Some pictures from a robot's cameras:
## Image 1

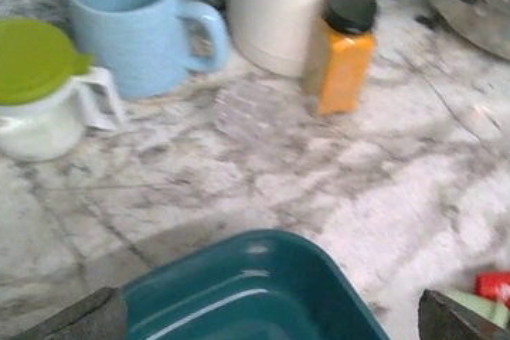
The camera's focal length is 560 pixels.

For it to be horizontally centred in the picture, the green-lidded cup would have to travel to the right.
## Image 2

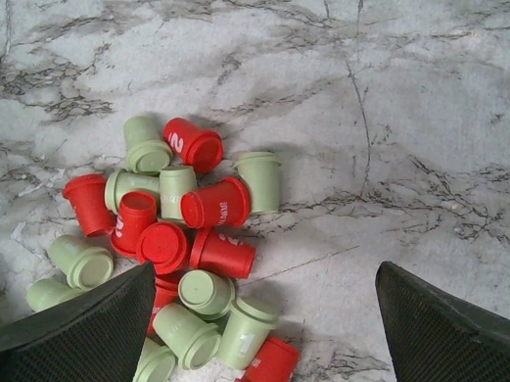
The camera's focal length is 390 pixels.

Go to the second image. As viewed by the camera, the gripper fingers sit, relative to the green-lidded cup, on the right.
